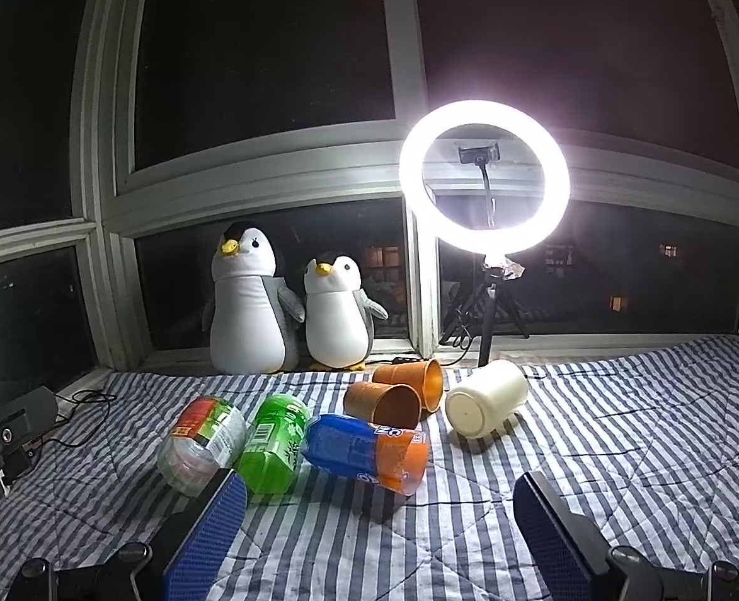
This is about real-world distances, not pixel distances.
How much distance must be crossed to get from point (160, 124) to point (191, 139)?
105 millimetres

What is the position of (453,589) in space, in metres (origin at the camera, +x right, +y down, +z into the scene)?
(0.066, 0.221, 0.236)

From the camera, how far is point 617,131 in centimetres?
65.8

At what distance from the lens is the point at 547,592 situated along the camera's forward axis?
21.5 cm

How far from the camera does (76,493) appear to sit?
0.350 m

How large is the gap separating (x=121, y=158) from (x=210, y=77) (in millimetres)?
281

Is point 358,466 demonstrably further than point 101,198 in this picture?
No

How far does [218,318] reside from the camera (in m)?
0.720

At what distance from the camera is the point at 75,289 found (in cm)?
75.2

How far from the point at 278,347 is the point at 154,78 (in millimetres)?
735

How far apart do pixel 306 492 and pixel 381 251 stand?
1.740ft

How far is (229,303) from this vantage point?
70.1 cm

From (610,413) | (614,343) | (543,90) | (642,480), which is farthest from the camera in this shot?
(614,343)

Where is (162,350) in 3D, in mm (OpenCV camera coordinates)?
(-538, 112, 905)

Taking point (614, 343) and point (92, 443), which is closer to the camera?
point (92, 443)

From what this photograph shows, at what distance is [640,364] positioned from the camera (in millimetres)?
582

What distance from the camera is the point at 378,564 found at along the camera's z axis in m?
0.269

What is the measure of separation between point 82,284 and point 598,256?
47.37 inches

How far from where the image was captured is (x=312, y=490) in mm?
375

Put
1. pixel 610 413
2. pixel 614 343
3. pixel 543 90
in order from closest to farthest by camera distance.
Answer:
pixel 610 413, pixel 543 90, pixel 614 343

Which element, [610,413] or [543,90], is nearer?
[610,413]

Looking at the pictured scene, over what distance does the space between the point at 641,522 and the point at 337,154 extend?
0.732m

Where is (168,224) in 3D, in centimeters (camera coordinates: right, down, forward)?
(-45.2, -18.9, 79.1)
